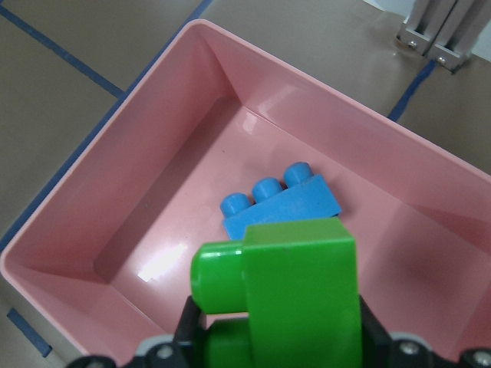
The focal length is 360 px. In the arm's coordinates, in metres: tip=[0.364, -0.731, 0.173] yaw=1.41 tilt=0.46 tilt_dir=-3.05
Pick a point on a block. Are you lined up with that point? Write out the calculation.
Block: pixel (308, 198)
Going straight down, the gripper lands at: (273, 312)
Gap right in the image ≈ 0.025 m
Gap up in the image ≈ 0.089 m
Image right, in the arm's axes = (cos(yaw), sin(yaw)) = (cos(1.41), sin(1.41)) = (0.160, 0.987)
Image up, in the arm's axes = (-sin(yaw), cos(yaw)) = (-0.987, 0.160)
Move = gap right * image right + gap up * image up = 0.025 * (0.160, 0.987) + 0.089 * (-0.987, 0.160) = (-0.084, 0.039) m
New position = tip + move = (0.364, -0.731) + (-0.084, 0.039) = (0.280, -0.692) m
Length of the move = sqrt((-0.084)^2 + 0.039^2) = 0.093 m
Lined up (within 0.02 m)? 0.093 >= 0.02, so no
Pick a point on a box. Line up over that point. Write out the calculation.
Box: pixel (220, 115)
Going straight down, the gripper lands at: (273, 312)
Gap right in the image ≈ -0.058 m
Gap up in the image ≈ 0.192 m
Image right, in the arm's axes = (cos(yaw), sin(yaw)) = (cos(1.41), sin(1.41)) = (0.160, 0.987)
Image up, in the arm's axes = (-sin(yaw), cos(yaw)) = (-0.987, 0.160)
Move = gap right * image right + gap up * image up = -0.058 * (0.160, 0.987) + 0.192 * (-0.987, 0.160) = (-0.199, -0.027) m
New position = tip + move = (0.364, -0.731) + (-0.199, -0.027) = (0.165, -0.758) m
Length of the move = sqrt((-0.199)^2 + (-0.027)^2) = 0.201 m
Lined up before moving (within 0.02 m)? 0.201 >= 0.02, so no
